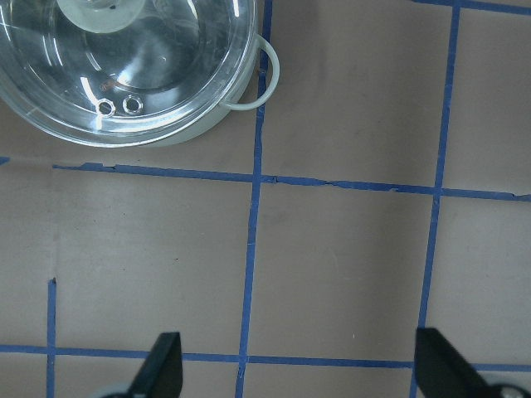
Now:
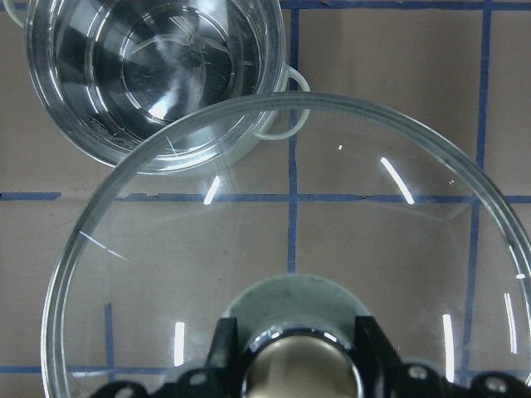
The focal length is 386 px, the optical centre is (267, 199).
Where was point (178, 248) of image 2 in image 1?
[133, 223]
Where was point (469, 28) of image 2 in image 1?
[438, 23]
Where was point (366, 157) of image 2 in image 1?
[332, 141]
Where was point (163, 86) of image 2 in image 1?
[127, 50]
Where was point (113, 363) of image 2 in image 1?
[54, 343]
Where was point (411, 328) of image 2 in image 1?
[367, 317]
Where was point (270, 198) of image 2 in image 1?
[233, 177]
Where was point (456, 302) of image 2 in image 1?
[412, 293]
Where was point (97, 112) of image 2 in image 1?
[50, 64]
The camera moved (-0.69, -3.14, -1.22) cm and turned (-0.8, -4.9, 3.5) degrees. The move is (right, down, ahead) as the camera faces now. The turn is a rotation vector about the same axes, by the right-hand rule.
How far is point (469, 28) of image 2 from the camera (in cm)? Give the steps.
Same point in image 1: (438, 23)
Lens distortion: small
Corrected for the turn = (438, 23) rotated by (0.8, 4.9, -3.5) degrees = (468, -3)
Shift in y = -3 - 28 = -31 px
Pixels from centre = -3 - 199 = -202 px
Depth = (focal length × move down - pixels from centre × move ahead) / shift = (386 × (-3.14) - (-202) × (-1.22)) / (-31) = (-1212.04 - 246.44) / (-31) = -1458.48 / (-31) = 47.0 cm
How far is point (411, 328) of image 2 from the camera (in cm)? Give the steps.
Same point in image 1: (367, 317)
Lens distortion: small
Corrected for the turn = (367, 317) rotated by (0.8, 4.9, -3.5) degrees = (410, 307)
Shift in y = 307 - 328 = -21 px
Pixels from centre = 307 - 199 = 108 px
Depth = (focal length × move down - pixels from centre × move ahead) / shift = (386 × (-3.14) - 108 × (-1.22)) / (-21) = (-1212.04 - (-131.76)) / (-21) = -1080.28 / (-21) = 51.4 cm
